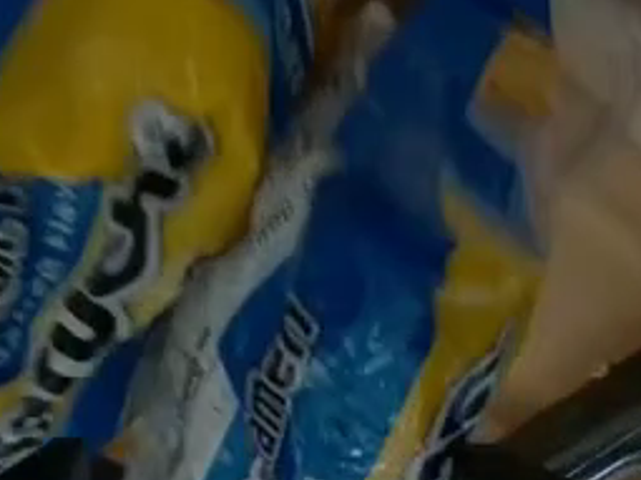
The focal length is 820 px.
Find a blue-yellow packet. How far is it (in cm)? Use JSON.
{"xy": [345, 325], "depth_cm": 8.6}
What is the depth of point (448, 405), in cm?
9.3
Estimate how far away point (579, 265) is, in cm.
20.5
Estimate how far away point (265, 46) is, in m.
0.098
